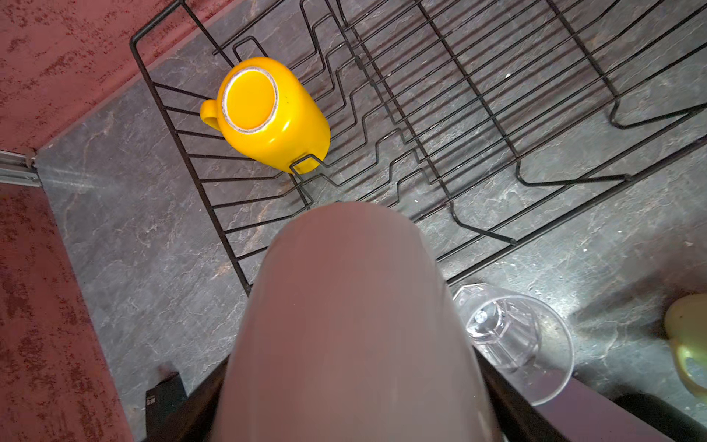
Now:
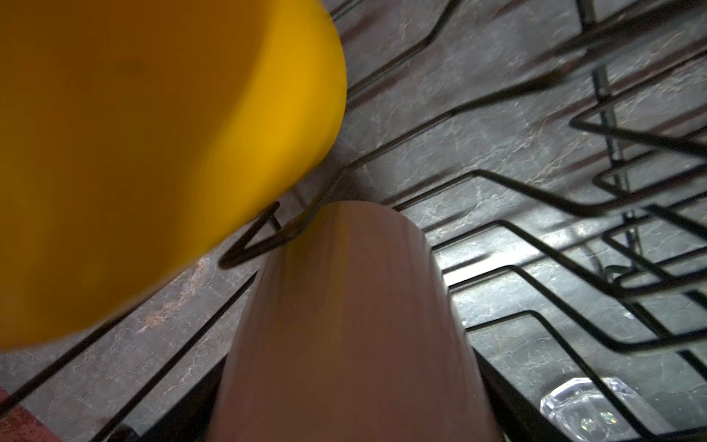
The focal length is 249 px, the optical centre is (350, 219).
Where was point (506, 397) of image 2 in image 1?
on the gripper
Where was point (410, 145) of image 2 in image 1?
[358, 163]
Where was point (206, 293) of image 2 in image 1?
[257, 246]
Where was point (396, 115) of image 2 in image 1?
[351, 153]
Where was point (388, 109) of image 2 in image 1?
[348, 151]
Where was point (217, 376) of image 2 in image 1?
on the gripper
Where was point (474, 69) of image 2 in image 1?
[378, 135]
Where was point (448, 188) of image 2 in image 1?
[375, 180]
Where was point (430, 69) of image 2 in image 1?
[362, 136]
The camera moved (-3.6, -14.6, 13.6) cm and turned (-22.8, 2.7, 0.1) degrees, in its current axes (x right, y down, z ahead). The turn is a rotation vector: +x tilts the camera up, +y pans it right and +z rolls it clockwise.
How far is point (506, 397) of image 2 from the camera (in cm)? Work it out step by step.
Same point in image 1: it moves with the camera, so can't triangulate
Estimated depth ≈ 6.9 cm
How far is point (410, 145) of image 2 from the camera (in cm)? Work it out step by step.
Same point in image 1: (358, 163)
Lens distortion: small
With the camera's turn undone = (358, 163) rotated by (22.8, -2.7, -0.1) degrees = (346, 42)
Shift in y = 42 - 145 = -103 px
Pixels from centre = 42 - 219 = -177 px
Depth = (focal length × move down - pixels from centre × move ahead) / shift = (249 × (-14.6) - (-177) × 13.6) / (-103) = (-3635.4 - (-2407.2)) / (-103) = -1228.2 / (-103) = 11.9 cm
